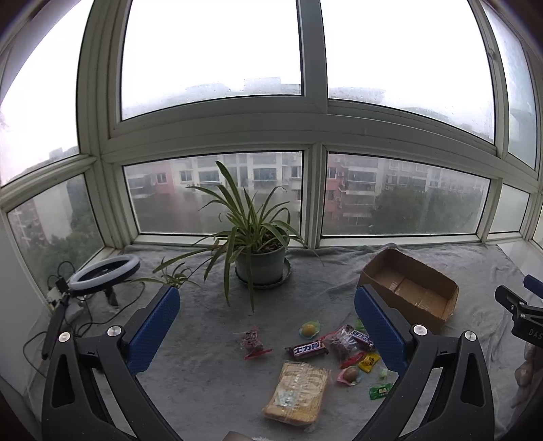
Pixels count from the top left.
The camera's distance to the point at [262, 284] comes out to 501 mm.
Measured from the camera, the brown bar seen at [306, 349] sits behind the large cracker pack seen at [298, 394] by 92 mm.
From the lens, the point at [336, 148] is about 509 mm away.
